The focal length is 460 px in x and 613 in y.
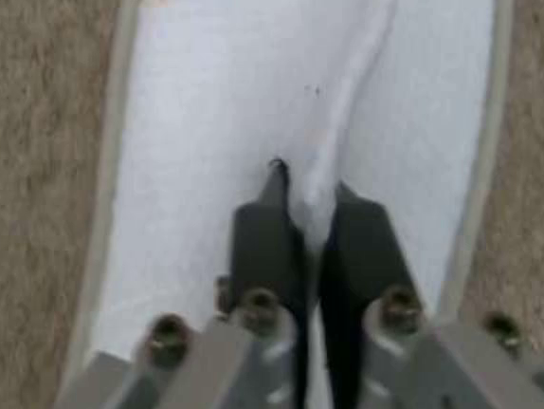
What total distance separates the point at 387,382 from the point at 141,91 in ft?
0.300

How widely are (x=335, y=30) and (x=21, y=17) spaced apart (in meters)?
0.093

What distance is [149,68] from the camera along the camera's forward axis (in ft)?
0.440

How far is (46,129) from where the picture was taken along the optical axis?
12.9 cm

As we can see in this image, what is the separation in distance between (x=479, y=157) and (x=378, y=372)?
8.2 cm

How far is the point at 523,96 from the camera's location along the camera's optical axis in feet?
0.506

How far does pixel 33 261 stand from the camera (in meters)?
0.125

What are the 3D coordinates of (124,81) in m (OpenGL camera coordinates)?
(-0.044, 0.028, -0.134)

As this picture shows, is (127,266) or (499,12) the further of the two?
(499,12)

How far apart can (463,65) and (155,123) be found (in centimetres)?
9.7

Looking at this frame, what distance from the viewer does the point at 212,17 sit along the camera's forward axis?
0.448 ft

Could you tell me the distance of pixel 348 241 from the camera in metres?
0.104

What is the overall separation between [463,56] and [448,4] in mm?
13

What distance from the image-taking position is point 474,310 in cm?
14.2

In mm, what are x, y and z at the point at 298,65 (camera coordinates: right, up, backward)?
(8, 31, -137)

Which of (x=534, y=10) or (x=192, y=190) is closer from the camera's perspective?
(x=192, y=190)

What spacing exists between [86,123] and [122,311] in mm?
42

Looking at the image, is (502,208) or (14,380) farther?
(502,208)

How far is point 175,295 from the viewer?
126 millimetres

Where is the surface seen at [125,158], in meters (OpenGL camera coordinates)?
(-0.043, 0.010, -0.132)

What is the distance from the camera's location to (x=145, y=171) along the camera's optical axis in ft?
0.430
